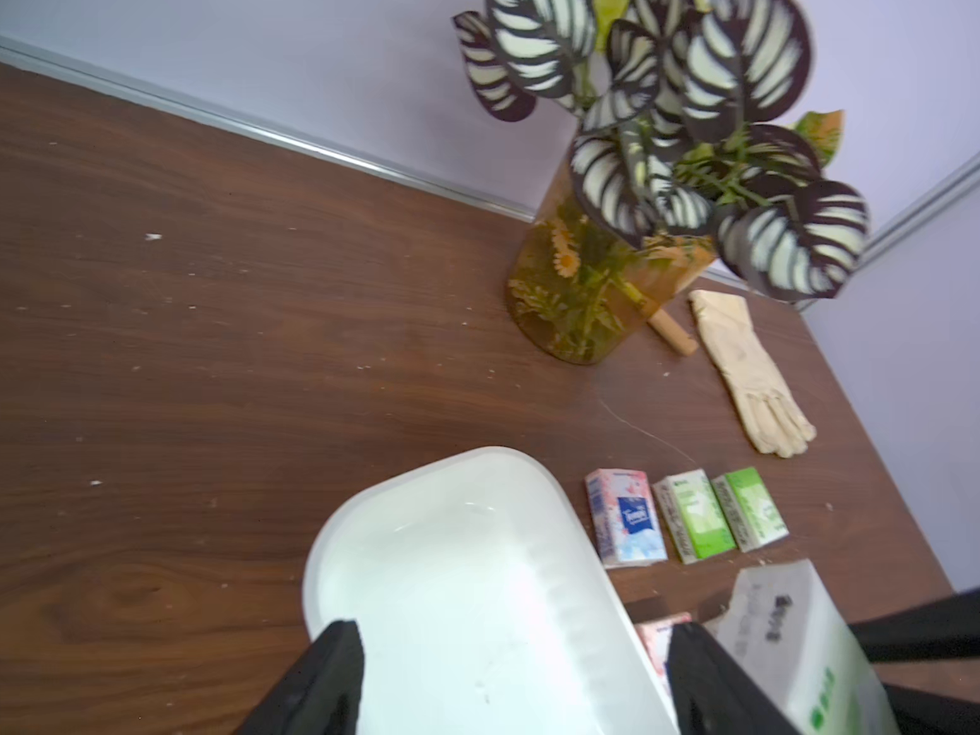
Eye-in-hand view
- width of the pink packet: 0.055 meters.
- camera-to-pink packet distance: 0.357 meters.
